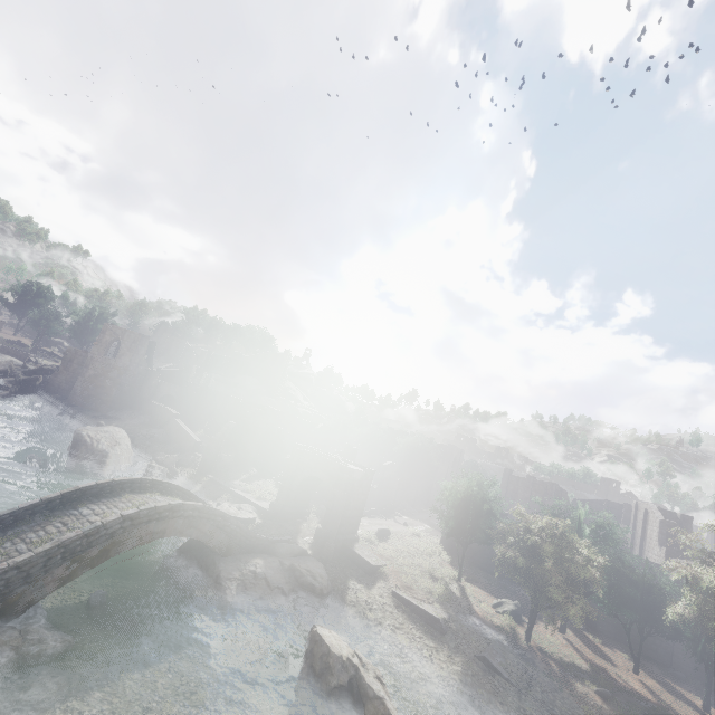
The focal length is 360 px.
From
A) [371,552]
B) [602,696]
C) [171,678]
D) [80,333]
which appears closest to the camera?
[171,678]

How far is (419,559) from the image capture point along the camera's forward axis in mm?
32156

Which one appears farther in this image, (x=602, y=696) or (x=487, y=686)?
(x=602, y=696)

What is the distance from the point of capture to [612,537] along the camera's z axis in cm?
2845

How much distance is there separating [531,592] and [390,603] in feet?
29.3

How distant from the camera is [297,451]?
32406 millimetres

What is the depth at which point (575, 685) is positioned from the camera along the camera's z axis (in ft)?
67.9

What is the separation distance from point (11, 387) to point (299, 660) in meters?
52.2

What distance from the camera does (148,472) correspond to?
3419cm

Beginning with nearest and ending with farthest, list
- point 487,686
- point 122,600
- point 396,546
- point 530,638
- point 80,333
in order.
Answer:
point 122,600, point 487,686, point 530,638, point 396,546, point 80,333

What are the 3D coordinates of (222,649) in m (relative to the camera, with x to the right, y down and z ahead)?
(-6.28, 13.62, 16.67)

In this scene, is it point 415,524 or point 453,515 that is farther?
point 415,524

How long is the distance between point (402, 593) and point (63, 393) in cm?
5074

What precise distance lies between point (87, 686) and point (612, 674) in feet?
99.4

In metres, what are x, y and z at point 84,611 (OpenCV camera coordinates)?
(-11.95, 11.12, 15.64)

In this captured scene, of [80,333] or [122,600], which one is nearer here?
[122,600]

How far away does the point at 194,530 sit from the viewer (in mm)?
18625

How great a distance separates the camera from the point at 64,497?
16.8m

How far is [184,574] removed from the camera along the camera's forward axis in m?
19.8

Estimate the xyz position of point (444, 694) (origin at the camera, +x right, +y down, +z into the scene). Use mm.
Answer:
(4325, 16827, 17859)

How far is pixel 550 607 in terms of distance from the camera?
2233 centimetres

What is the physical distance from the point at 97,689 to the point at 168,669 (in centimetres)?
250

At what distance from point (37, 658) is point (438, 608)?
70.5ft
